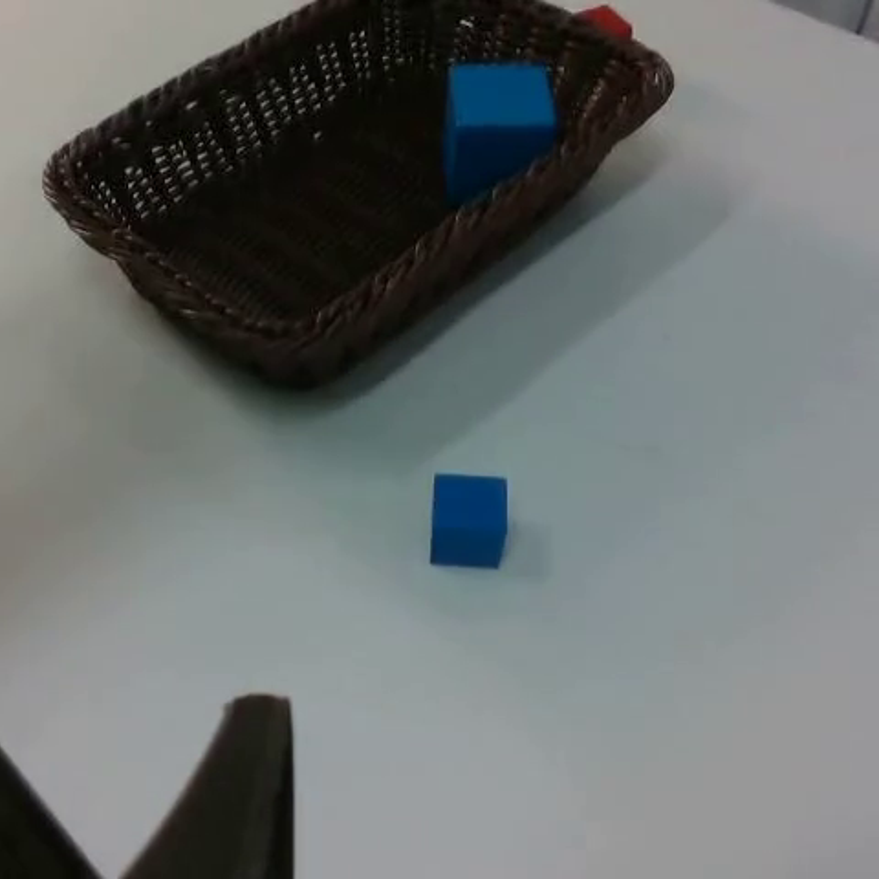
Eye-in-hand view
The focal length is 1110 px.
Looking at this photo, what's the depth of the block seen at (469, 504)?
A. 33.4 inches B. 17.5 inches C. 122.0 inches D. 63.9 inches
B. 17.5 inches
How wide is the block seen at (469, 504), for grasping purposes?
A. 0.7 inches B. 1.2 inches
B. 1.2 inches
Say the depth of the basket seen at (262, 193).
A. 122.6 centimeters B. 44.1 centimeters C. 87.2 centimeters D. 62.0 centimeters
D. 62.0 centimeters
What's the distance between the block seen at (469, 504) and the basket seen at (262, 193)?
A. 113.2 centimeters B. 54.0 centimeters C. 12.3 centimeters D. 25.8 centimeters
D. 25.8 centimeters
